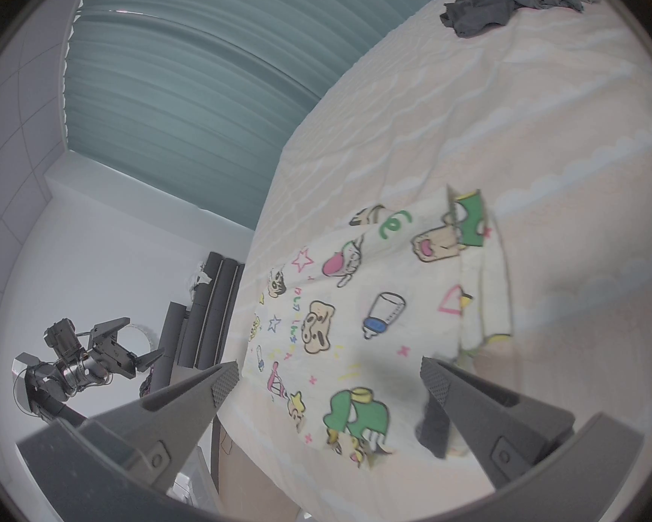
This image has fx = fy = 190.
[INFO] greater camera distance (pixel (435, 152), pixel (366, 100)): pixel (366, 100)
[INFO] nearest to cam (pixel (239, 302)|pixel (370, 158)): pixel (370, 158)
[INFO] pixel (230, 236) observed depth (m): 2.14
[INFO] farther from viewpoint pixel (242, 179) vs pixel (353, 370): pixel (242, 179)
